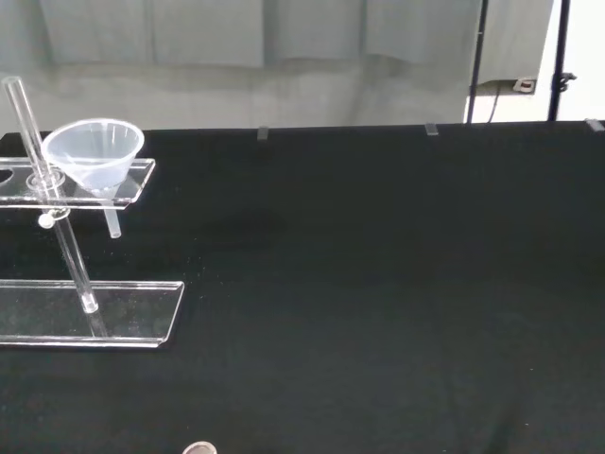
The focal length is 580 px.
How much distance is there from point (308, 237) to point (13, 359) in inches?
14.87

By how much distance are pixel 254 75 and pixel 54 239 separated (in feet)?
2.326

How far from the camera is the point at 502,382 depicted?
1.929ft

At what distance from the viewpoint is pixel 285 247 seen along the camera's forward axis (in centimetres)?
76.9

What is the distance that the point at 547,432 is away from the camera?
0.541m

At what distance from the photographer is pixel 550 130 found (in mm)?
1015

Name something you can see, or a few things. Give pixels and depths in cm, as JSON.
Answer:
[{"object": "funnel", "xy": [93, 153], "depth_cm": 57.5}]

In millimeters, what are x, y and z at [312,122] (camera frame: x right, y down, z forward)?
(18, -263, 1437)

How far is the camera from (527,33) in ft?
4.402

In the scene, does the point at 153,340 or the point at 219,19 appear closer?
the point at 153,340

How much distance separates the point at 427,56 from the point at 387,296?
2.673 feet

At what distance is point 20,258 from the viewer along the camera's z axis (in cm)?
76.2

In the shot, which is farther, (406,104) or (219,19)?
(406,104)

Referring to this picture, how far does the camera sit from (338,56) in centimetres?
130.1

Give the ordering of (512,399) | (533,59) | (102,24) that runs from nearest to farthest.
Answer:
1. (512,399)
2. (102,24)
3. (533,59)

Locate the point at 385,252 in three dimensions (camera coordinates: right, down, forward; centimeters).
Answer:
(10.5, 3.2, 75.8)

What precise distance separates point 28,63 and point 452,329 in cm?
110.7

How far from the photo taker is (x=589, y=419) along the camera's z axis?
55.1 centimetres
